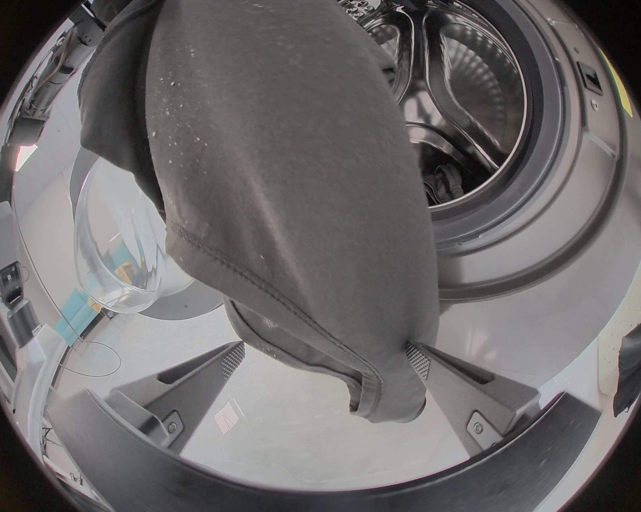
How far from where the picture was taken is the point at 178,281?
0.844 feet

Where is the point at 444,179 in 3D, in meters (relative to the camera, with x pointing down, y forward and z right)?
(-0.122, 0.226, 0.197)

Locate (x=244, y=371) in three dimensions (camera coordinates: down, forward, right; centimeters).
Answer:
(31.0, 38.6, -20.3)

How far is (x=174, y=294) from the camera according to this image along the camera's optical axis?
265 mm

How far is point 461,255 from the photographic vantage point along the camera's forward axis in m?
0.142

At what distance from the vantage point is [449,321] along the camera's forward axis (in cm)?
18.1

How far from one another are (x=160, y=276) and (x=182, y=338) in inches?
19.68

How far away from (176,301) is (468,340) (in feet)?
1.602

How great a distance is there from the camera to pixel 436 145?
0.957 ft

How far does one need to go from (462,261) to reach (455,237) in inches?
1.36

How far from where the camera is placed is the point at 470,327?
0.525 feet

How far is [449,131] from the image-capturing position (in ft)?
0.844

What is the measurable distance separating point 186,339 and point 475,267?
851 mm

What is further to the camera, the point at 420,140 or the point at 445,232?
the point at 420,140

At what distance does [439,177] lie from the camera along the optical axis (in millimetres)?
236

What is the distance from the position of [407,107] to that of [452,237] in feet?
1.096

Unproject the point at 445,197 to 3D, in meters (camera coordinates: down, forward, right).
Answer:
(-0.087, 0.217, 0.185)

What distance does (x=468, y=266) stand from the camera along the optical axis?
0.470 feet

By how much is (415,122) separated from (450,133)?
0.255 ft

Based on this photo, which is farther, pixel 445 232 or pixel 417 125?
pixel 417 125
